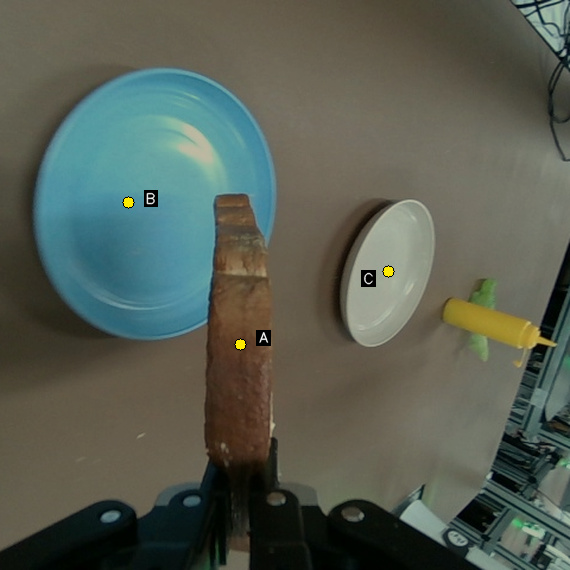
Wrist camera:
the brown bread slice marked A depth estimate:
12 cm.
